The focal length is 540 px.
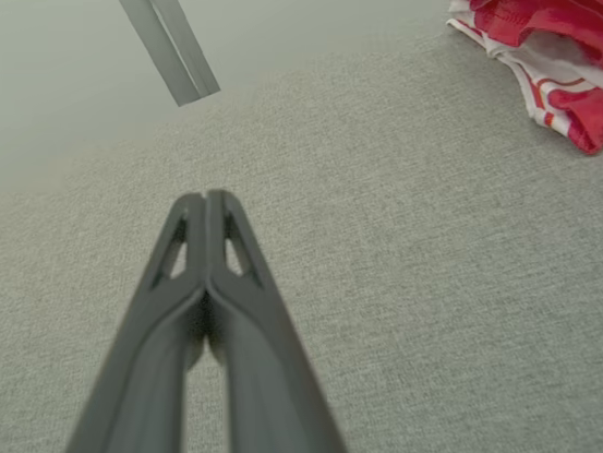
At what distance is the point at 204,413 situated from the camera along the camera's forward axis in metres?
0.24

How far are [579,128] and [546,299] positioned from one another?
0.298ft

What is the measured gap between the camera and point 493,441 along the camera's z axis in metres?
0.20

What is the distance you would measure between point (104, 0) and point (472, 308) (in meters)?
0.68

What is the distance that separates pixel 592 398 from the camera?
201 mm

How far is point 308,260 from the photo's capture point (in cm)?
27.7

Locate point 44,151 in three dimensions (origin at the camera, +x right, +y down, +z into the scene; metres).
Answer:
(-0.432, -0.124, 0.847)

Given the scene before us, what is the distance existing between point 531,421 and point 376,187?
13.4 cm

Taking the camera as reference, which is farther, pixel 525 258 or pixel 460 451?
pixel 525 258

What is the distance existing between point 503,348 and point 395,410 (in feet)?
0.15

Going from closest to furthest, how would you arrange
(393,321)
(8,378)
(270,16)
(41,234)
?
(393,321)
(8,378)
(41,234)
(270,16)

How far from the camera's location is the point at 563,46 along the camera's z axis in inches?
11.86

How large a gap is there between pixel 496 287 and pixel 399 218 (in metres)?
0.06

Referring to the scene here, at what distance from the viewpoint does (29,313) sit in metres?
0.32

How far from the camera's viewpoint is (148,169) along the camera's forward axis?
0.40 m

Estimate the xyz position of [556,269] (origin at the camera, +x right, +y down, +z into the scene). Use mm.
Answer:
(97, 15, 237)

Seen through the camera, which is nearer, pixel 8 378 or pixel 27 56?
pixel 8 378

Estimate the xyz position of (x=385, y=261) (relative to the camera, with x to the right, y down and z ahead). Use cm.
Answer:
(3.7, 1.5, 26.3)

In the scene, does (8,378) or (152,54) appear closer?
(8,378)

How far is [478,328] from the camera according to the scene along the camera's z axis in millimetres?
229

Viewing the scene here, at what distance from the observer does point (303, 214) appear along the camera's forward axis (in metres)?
0.30

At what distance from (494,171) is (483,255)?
0.175ft

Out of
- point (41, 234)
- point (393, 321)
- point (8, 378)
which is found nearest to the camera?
point (393, 321)
